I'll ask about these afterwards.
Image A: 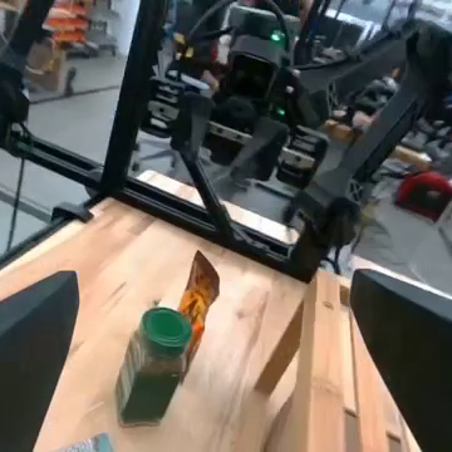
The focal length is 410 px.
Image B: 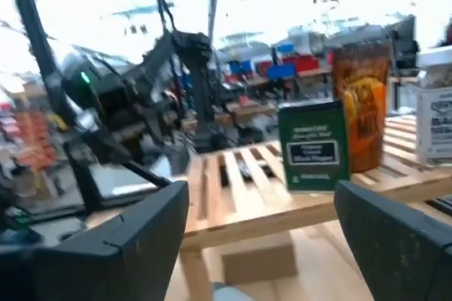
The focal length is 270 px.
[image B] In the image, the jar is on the right.
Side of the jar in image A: left.
